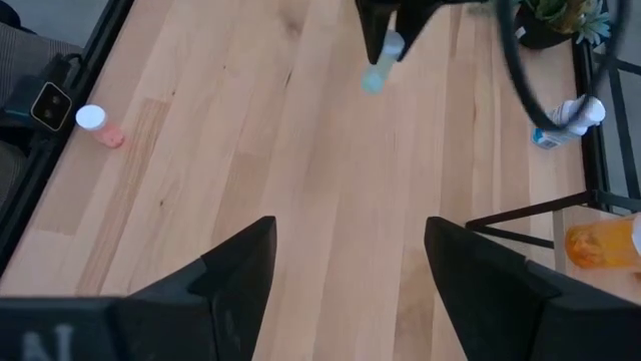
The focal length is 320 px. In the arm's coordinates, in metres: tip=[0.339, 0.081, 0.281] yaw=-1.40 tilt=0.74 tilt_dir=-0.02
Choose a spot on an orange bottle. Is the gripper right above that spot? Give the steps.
Orange bottle: at (602, 242)
Going straight down, the gripper lands at: (289, 281)
Gap right in the image ≈ 0.246 m
Gap up in the image ≈ 0.024 m
Image right, in the arm's axes = (cos(yaw), sin(yaw)) = (cos(-1.40), sin(-1.40)) = (0.170, -0.985)
Image up, in the arm's axes = (-sin(yaw), cos(yaw)) = (0.985, 0.170)
Move = gap right × image right + gap up × image up = 0.246 × (0.170, -0.985) + 0.024 × (0.985, 0.170) = (0.065, -0.238) m
Target = tip + move = (0.339, 0.081) + (0.065, -0.238) = (0.404, -0.157) m
Distance to move = √(0.065² + (-0.238)²) = 0.247 m
Lined up (within 0.02 m)? 0.247 ≥ 0.02, so no
